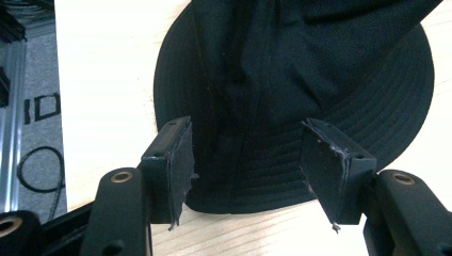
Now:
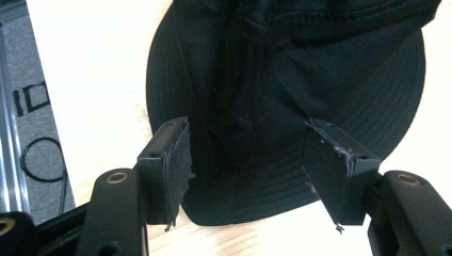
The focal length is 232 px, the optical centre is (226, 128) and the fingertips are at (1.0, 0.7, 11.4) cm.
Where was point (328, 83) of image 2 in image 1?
[339, 64]
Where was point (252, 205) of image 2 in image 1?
[252, 194]
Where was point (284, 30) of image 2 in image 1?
[295, 4]
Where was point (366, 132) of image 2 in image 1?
[379, 125]
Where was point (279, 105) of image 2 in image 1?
[288, 82]
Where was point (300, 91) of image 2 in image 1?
[309, 70]
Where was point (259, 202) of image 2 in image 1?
[260, 191]
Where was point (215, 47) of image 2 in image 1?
[228, 15]
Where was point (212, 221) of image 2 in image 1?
[211, 207]
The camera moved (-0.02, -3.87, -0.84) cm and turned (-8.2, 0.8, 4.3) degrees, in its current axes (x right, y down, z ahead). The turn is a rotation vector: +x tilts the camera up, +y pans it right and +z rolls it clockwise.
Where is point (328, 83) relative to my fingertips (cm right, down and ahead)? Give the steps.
In image 1: (339, 64)
Lens distortion: small
With the camera's turn undone = (339, 64) rotated by (8.2, -0.8, -4.3) degrees = (334, 18)
Shift in y = 18 − 83 = -65 px
Pixels from centre = 18 − 128 = -110 px
Depth = (focal length × move down − pixels from centre × move ahead) / shift = (232 × (-3.87) − (-110) × (-0.84)) / (-65) = (-897.84 − 92.4) / (-65) = -990.24 / (-65) = 15.2 cm
Right of the camera = (x − centre x) × depth / focal length = (328 − 226) × 15.2 / 232 = 6.7 cm
Down from the camera = (y − centre y) × depth / focal length = (83 − 128) × 15.2 / 232 = -2.9 cm
Offset = (right, down, depth) − fingertips = (6.7, -2.9, 15.2) − (1.0, 0.7, 11.4) = (5.7, -3.6, 3.8) cm
Between the fingers? no
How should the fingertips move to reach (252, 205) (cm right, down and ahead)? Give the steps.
In image 1: (252, 194)
Lens distortion: small
With the camera's turn undone = (252, 194) rotated by (8.2, -0.8, -4.3) degrees = (252, 157)
Shift in y = 157 − 205 = -48 px
Pixels from centre = 157 − 128 = 29 px
Depth = (focal length × move down − pixels from centre × move ahead) / shift = (232 × (-3.87) − 29 × (-0.84)) / (-48) = (-897.84 − (-24.36)) / (-48) = -873.48 / (-48) = 18.2 cm
Right of the camera = (x − centre x) × depth / focal length = (252 − 226) × 18.2 / 232 = 2.0 cm
Down from the camera = (y − centre y) × depth / focal length = (205 − 128) × 18.2 / 232 = 6.0 cm
Offset = (right, down, depth) − fingertips = (2.0, 6.0, 18.2) − (1.0, 0.7, 11.4) = (1.0, 5.3, 6.8) cm
Between the fingers? no
